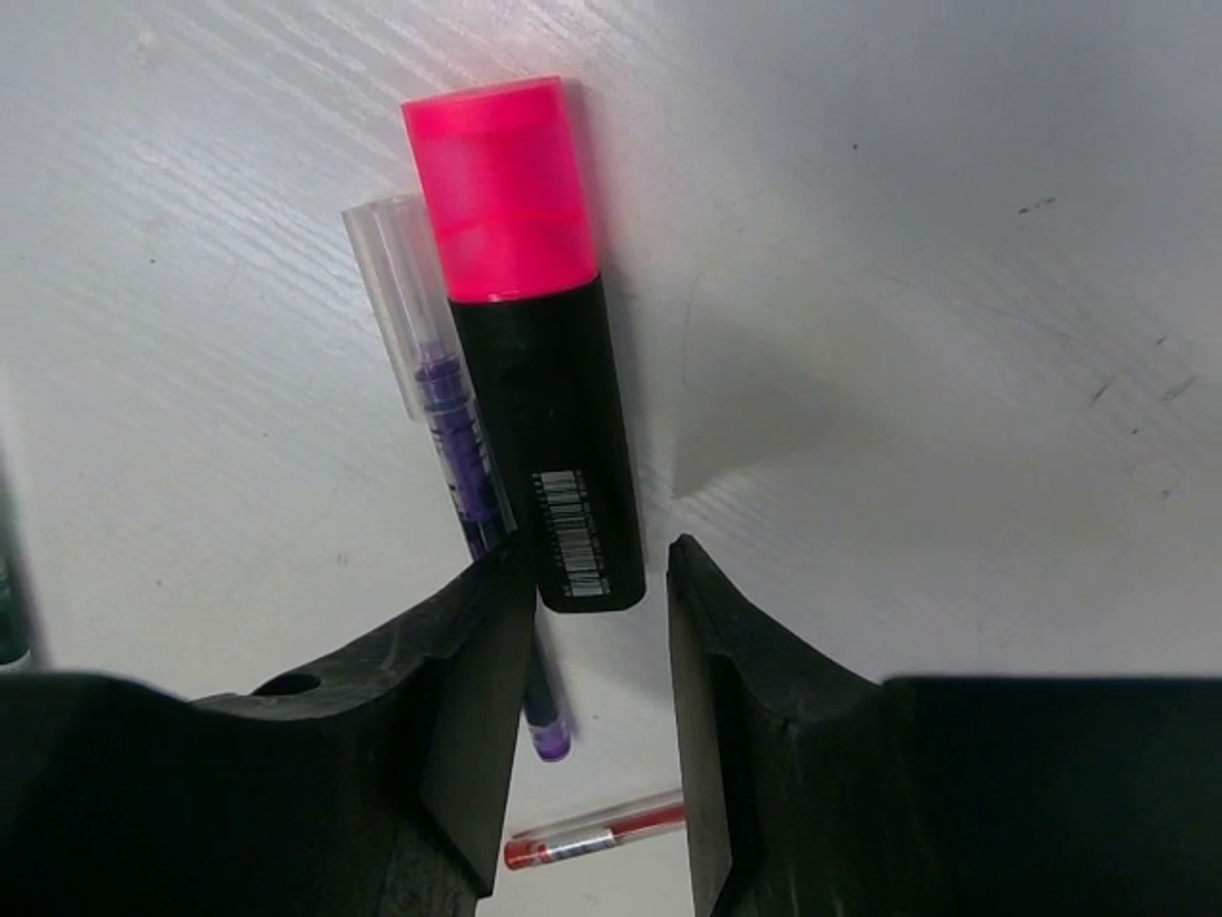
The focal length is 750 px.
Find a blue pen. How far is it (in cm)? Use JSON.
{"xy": [388, 230], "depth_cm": 13.8}
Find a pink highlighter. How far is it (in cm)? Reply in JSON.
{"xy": [493, 151], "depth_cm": 11.6}
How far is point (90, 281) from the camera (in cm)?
14.9
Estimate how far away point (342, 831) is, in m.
0.059
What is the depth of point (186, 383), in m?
0.158
